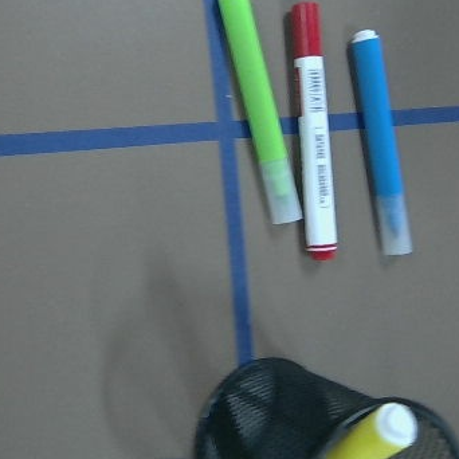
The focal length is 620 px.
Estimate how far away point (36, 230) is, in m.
0.29
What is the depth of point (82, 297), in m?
0.30
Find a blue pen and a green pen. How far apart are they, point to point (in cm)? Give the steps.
Blue pen: pixel (368, 61), depth ≈ 36.5 cm
Green pen: pixel (234, 3), depth ≈ 33.1 cm
Gap in the image plane ≈ 8.4 cm
Depth gap = 36.5 - 33.1 = 3.4 cm
Distance = √(gap in the image plane² + depth gap²) = √(8.4² + 3.4²) = 9.1 cm
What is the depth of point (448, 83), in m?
0.40
